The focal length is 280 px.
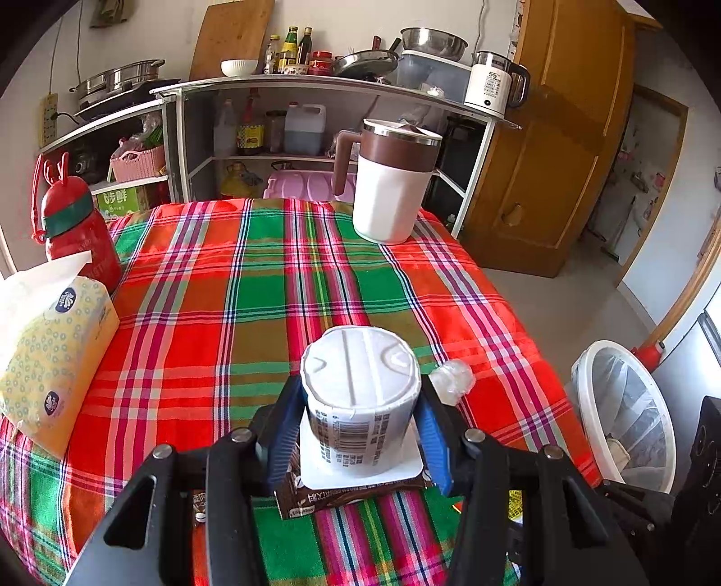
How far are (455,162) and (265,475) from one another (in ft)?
4.064

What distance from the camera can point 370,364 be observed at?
0.341 ft

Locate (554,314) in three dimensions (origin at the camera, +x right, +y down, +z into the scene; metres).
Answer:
(1.015, 0.024, 1.160)

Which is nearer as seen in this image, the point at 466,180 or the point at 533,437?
the point at 533,437

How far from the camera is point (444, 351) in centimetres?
21.2

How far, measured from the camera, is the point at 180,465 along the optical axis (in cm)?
6.3

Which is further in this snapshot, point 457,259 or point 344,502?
point 457,259

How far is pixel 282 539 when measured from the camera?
4.15 inches

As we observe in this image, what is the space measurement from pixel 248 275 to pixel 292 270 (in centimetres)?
4.2

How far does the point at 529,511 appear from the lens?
5.1 centimetres

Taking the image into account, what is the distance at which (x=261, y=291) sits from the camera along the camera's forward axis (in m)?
0.231

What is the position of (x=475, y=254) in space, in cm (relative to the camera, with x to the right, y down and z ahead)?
(57.1, -26.8, 123.3)

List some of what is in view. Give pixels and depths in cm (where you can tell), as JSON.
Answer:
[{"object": "brown wrapper", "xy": [352, 496], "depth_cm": 12.5}, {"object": "white trash bin", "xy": [581, 406], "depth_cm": 19.0}, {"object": "white yogurt cup", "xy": [361, 383], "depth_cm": 9.6}, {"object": "red bottle", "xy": [77, 230]}]

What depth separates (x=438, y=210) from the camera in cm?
118.2

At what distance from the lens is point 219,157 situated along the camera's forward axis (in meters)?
0.897

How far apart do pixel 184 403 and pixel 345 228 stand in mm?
262

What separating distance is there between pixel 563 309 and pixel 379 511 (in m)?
1.567

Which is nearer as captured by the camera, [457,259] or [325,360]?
[325,360]
